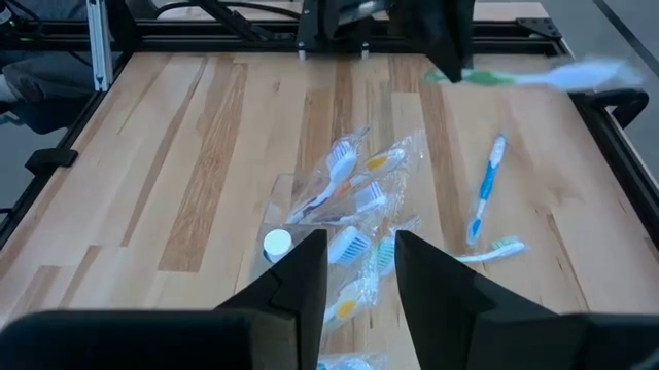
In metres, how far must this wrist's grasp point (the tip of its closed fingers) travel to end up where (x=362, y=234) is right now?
0.075

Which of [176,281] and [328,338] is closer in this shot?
[328,338]

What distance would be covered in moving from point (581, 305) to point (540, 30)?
46.2 cm

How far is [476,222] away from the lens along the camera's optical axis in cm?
37.6

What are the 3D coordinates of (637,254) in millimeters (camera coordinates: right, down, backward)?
(326, 73, -352)

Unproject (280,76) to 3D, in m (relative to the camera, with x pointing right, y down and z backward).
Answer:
(-0.079, -0.175, -0.535)

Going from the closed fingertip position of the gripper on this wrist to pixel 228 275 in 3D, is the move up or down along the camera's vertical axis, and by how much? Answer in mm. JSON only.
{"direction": "down", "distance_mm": 75}

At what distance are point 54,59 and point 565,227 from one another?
1267 mm

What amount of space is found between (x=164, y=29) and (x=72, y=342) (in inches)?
26.98

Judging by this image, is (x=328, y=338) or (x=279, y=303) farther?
(x=328, y=338)

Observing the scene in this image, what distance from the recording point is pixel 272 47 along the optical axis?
56.7cm

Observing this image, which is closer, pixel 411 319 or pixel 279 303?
pixel 279 303

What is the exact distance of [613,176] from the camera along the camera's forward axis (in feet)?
1.349

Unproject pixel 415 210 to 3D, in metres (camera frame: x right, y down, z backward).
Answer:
(0.099, 0.028, -0.387)

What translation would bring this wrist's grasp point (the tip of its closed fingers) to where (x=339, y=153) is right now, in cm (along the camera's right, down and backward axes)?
(-0.5, -3.9, -10.2)

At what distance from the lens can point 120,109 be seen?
49.5 cm

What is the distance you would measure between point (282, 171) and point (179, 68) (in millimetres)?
288

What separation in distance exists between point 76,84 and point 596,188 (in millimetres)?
1236

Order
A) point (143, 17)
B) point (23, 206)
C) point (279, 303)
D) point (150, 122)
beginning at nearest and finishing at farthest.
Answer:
point (279, 303) < point (23, 206) < point (150, 122) < point (143, 17)

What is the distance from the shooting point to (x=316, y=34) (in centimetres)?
55.3

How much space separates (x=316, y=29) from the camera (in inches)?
22.13

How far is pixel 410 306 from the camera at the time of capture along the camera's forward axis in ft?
0.291

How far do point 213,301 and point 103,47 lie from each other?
17.55 inches

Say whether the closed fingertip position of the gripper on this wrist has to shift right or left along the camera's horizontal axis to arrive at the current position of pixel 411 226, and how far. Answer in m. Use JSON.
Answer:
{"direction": "right", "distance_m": 0.081}

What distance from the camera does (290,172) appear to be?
42.3 centimetres

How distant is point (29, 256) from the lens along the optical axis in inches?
14.22

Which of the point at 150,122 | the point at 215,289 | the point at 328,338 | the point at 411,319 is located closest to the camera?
the point at 411,319
